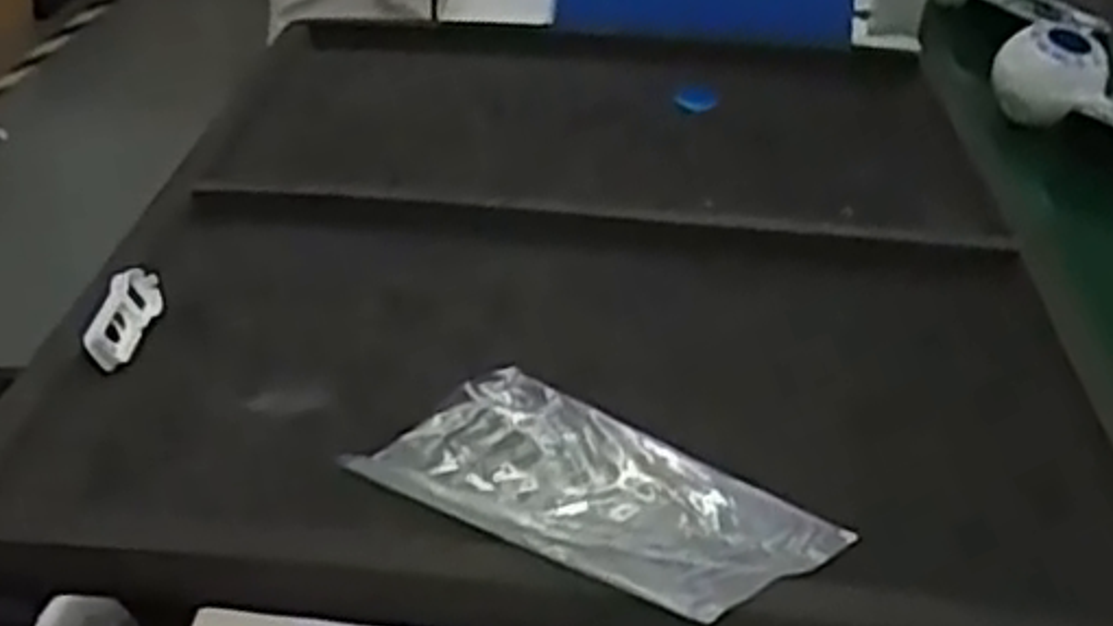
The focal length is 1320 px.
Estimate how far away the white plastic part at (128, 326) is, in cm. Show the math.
Edges: (155, 271), (94, 365)
Real span ≈ 4.8 cm
Span in the image = sqrt((155 - 94)^2 + (365 - 271)^2) = 112 px
Distance from the camera = focal length * real span / span in the image = 1320 * 4.8 / 112 = 56.6 cm
